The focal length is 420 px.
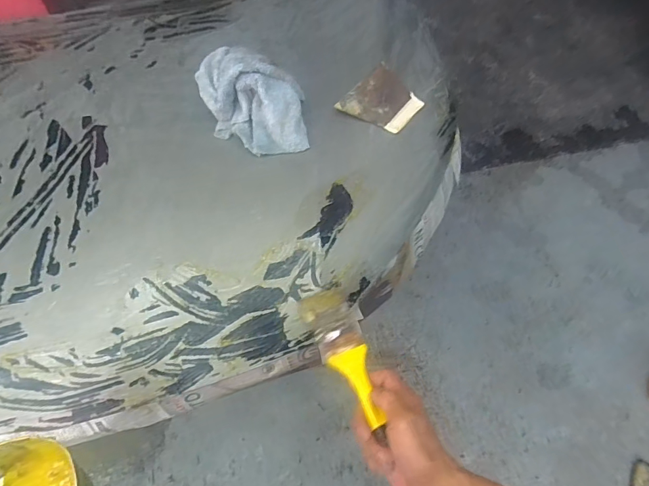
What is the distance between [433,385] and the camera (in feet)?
4.54

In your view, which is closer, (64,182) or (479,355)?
(64,182)

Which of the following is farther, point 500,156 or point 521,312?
point 500,156

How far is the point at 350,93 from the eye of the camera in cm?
66.6

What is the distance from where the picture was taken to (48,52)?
0.75 meters

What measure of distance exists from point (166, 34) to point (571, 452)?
150.7cm

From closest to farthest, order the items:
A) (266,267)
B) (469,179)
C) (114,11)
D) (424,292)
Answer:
(266,267) < (114,11) < (424,292) < (469,179)

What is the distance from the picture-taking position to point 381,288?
24.49 inches

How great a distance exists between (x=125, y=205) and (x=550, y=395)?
134.4 cm

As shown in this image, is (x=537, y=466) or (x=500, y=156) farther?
(x=500, y=156)

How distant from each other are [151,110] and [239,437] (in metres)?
1.03

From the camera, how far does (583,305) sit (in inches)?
59.07

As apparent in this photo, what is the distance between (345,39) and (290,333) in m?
0.54

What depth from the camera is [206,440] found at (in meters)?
1.30

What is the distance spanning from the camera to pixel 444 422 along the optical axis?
133.7cm

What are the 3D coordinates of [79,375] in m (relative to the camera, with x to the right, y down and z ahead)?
(-0.281, 0.152, 0.482)

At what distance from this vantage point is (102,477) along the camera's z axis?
1254mm

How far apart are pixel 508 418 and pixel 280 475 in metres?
0.72

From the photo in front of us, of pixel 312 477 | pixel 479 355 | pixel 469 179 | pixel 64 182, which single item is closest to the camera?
pixel 64 182

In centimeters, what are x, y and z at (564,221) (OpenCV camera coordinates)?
(96.0, -8.5, 168.2)

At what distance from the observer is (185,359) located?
0.49m

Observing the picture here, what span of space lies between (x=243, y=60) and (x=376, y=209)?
0.27 meters

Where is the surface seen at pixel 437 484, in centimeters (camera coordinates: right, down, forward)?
(10.2, 21.7, 37.9)
